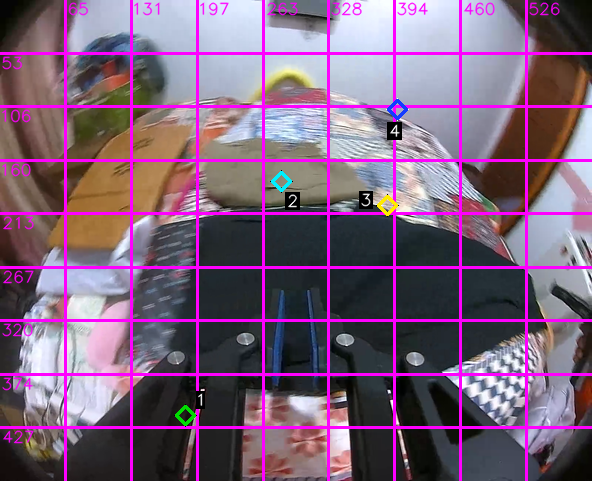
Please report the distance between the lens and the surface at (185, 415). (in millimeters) Looks like 47mm.
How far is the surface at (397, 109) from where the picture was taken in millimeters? 1473mm, roughly.
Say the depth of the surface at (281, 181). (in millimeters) 413mm.
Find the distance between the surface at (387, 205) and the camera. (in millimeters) 399mm or so.
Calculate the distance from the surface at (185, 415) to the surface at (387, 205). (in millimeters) approx 423mm
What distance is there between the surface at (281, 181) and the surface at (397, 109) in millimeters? I get 1635mm.
